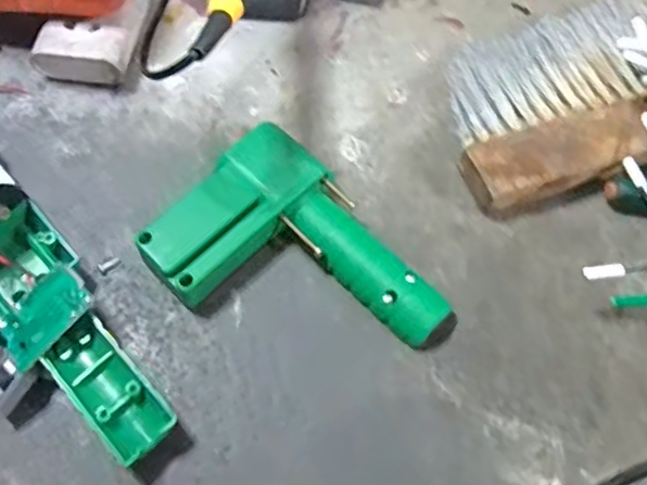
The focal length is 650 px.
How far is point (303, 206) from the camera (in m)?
0.343
